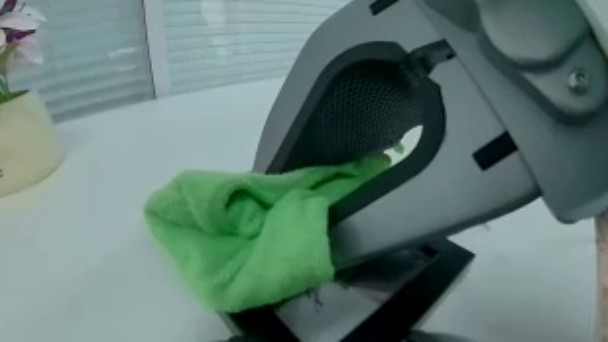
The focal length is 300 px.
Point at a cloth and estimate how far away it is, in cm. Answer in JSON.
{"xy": [243, 240], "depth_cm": 11.8}
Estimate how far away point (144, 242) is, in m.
0.155
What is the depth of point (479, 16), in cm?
8.4
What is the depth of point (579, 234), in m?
0.174
